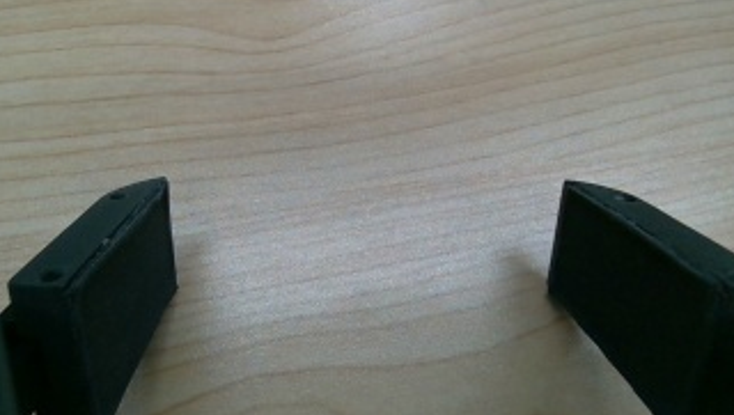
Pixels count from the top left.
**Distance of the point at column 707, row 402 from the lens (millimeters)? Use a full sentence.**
Seen from the camera, the point at column 707, row 402 lies at a depth of 69 mm.

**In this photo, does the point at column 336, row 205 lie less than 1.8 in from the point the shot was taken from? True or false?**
False.

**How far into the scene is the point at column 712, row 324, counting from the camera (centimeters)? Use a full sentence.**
The depth of the point at column 712, row 324 is 6.6 cm.

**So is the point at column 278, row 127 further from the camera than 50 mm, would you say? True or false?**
True.

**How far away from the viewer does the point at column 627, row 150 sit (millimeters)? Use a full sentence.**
Measured from the camera, the point at column 627, row 150 is 125 mm away.

